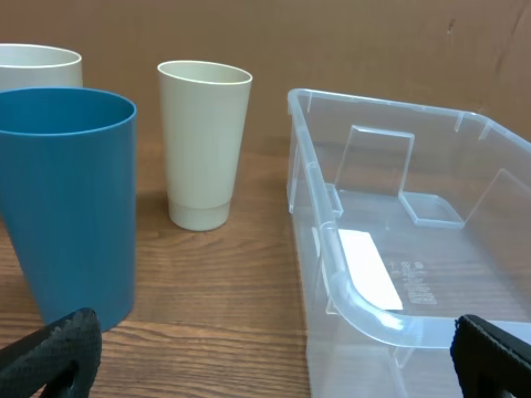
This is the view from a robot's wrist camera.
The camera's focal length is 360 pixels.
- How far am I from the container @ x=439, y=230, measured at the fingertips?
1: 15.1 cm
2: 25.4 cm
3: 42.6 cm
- 3
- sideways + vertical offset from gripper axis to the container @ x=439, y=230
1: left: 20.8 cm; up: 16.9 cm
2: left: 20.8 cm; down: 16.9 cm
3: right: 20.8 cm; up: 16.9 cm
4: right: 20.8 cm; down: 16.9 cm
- 4
